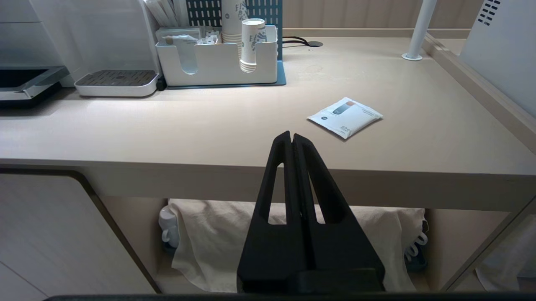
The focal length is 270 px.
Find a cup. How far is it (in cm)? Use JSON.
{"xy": [253, 25], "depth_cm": 59.9}
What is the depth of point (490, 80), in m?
0.612
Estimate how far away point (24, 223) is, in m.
0.611
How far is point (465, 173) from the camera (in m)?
0.426
